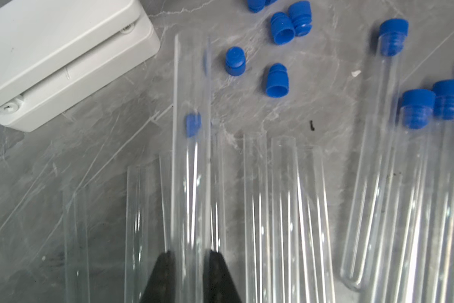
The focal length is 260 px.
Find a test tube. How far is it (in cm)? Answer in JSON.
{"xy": [381, 95], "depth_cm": 17.2}
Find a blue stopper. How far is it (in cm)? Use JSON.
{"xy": [277, 81], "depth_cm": 17.5}
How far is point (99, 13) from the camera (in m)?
0.171
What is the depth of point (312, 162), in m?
0.170
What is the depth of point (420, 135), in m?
0.161
